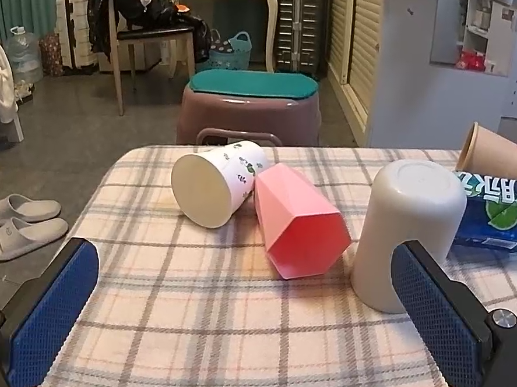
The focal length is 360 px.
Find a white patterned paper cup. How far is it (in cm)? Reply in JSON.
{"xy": [217, 188], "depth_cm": 30.7}
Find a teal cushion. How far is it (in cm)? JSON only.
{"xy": [254, 84], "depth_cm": 85.8}
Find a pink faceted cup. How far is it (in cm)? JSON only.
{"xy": [295, 228], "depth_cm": 25.1}
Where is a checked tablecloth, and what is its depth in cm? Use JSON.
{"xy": [228, 330], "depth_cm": 22.6}
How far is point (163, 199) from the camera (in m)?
0.367
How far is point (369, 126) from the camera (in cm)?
134.3
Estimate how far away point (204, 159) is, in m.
0.306
